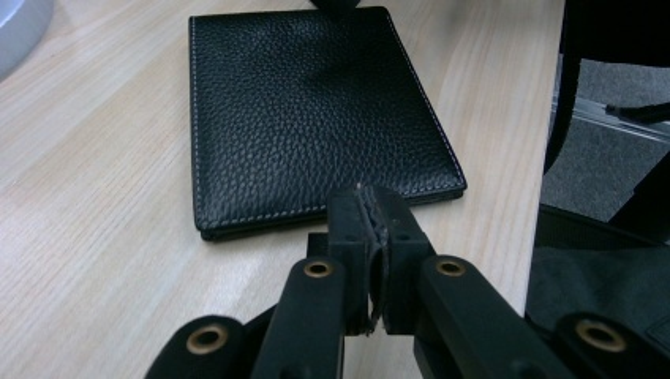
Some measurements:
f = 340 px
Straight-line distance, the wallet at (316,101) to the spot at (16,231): 11.9 centimeters.
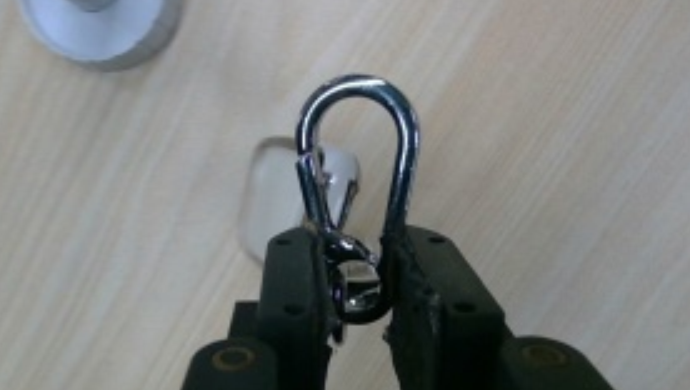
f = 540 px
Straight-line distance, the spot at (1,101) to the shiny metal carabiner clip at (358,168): 15.1 centimeters.
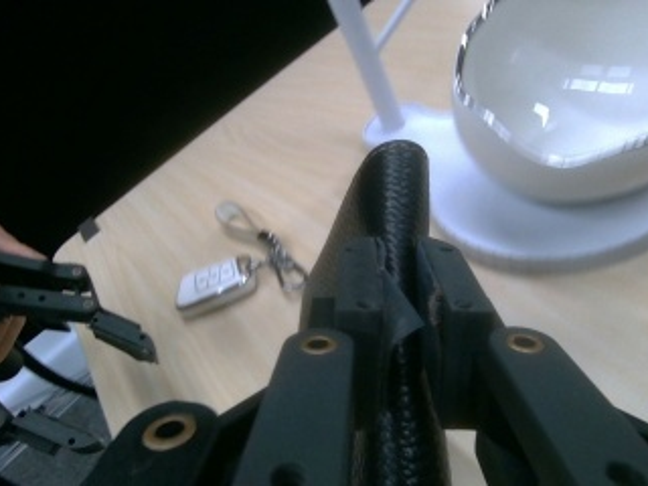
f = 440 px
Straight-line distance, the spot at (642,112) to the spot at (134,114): 63.7 centimeters.
